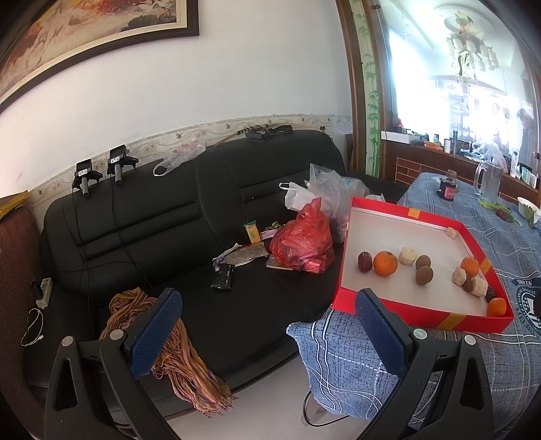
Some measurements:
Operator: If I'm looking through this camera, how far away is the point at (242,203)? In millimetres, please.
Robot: It's about 986 millimetres away.
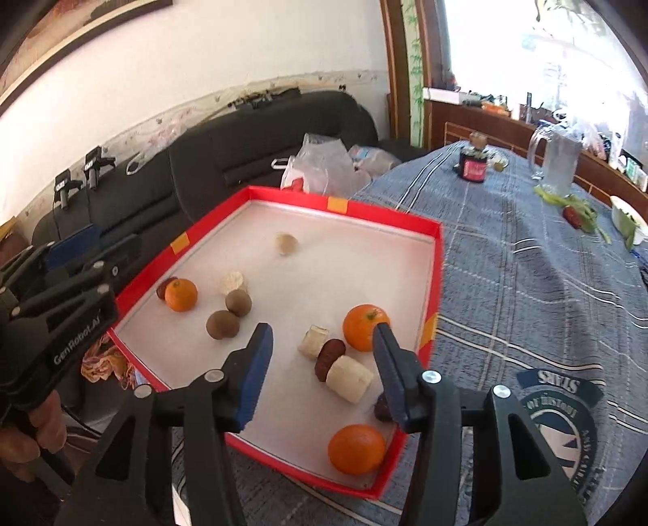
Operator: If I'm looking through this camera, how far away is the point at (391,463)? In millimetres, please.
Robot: It's about 100 millimetres away.
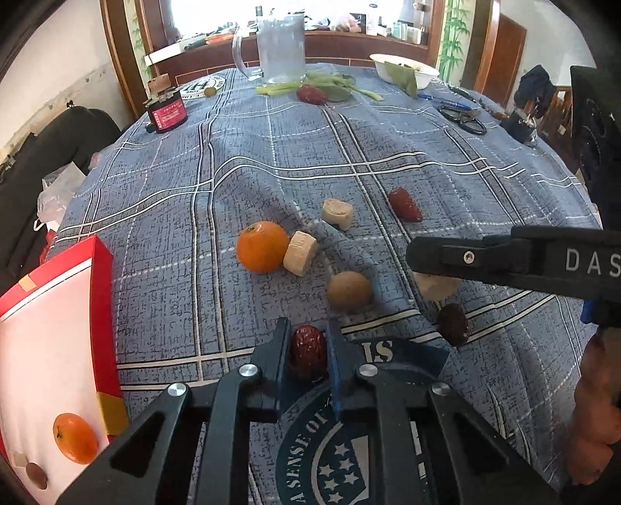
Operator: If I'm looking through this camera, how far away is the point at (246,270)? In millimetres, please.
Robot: It's about 151 millimetres away.
